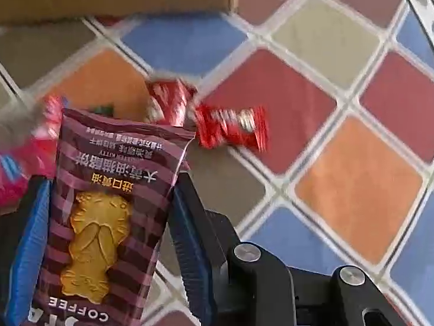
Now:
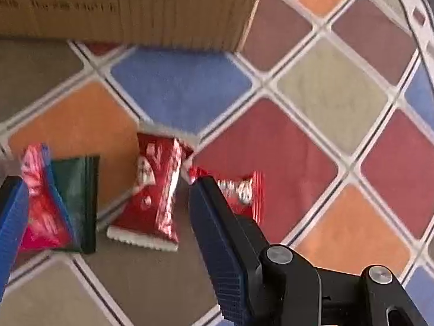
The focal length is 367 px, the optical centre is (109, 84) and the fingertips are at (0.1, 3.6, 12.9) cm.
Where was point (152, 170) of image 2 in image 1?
[160, 107]
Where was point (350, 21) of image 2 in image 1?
out of view
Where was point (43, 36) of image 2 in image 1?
[59, 17]
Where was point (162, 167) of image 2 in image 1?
[168, 103]
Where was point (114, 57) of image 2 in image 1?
[122, 26]
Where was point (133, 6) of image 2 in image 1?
out of view
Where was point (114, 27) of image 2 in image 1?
out of view
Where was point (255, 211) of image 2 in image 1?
[259, 140]
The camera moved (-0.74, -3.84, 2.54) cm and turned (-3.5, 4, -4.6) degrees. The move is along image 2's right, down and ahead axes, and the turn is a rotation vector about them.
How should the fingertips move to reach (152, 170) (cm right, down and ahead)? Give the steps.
Match in image 1: (160, 107)
Lens distortion: small
Without the rotation = (160, 107) rotated by (3.5, -4, 4.6) degrees = (133, 87)
Parallax in y = 87 - 170 = -83 px
Pixels from centre = 87 - 84 = 3 px
Depth = (focal length · move down - pixels from centre · move ahead) / parallax = (367 · (-3.84) - 3 · 2.54) / (-83) = (-1409.28 - 7.62) / (-83) = -1416.9 / (-83) = 17.1 cm
Right of the camera = (x - centre x) · depth / focal length = (152 - 109) · 17.1 / 367 = 2.0 cm
Down from the camera = (y - centre y) · depth / focal length = (170 - 84) · 17.1 / 367 = 4.0 cm
From the fingertips = (right, down, depth) - fingertips = (2.0, 4.0, 17.1) - (0.1, 3.6, 12.9) = (1.9, 0.4, 4.2) cm
Between the fingers? no
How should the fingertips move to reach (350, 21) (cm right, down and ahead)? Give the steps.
Match in image 1: out of view, so can't triangulate
Depth by eye ≈ 23.0 cm
Right of the camera ≈ 18.2 cm
Down from the camera ≈ -4.8 cm
From the fingertips = (right, down, depth) - fingertips = (18.2, -4.8, 23.0) - (0.1, 3.6, 12.9) = (18.1, -8.4, 10.1) cm
Between the fingers? no
